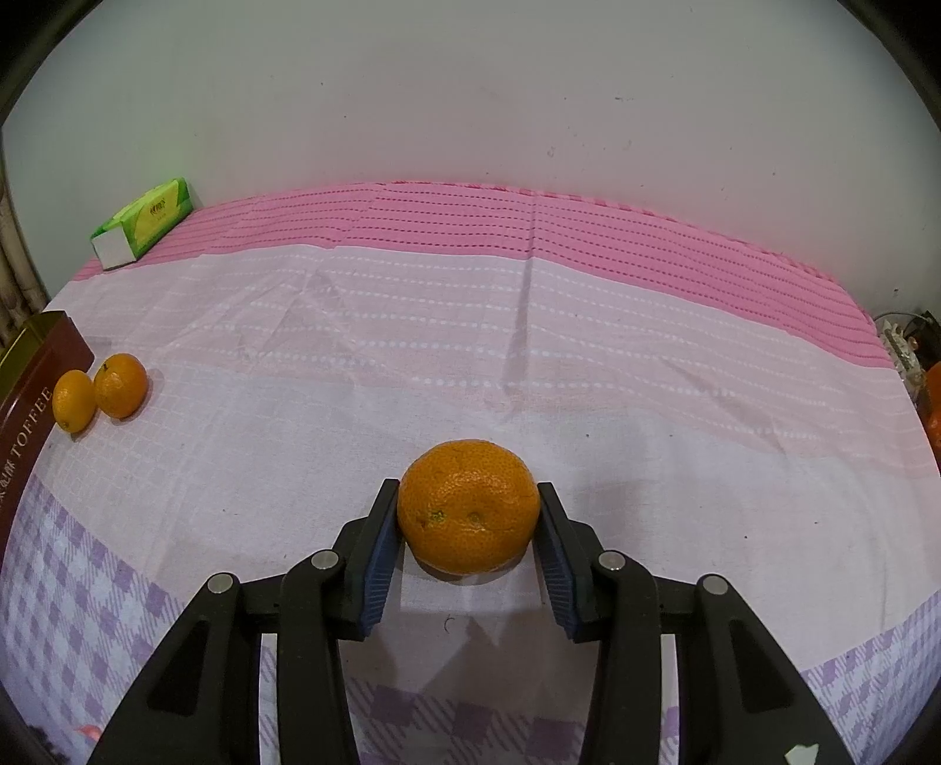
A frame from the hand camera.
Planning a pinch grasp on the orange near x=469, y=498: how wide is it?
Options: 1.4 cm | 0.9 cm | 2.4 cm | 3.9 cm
3.9 cm
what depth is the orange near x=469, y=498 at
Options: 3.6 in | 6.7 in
3.6 in
